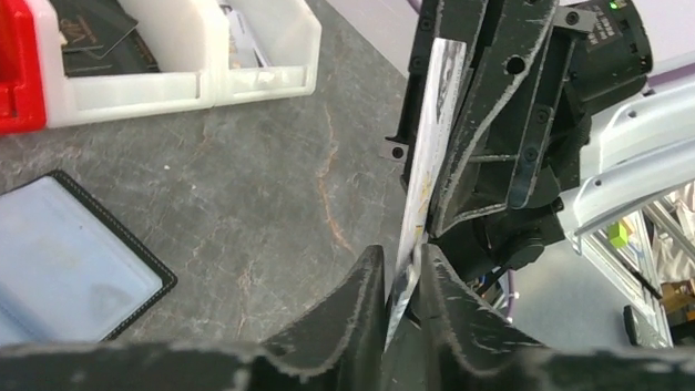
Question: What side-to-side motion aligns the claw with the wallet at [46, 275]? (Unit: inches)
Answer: 7.7 inches to the left

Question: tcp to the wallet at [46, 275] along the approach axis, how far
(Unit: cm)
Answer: ~5.3 centimetres

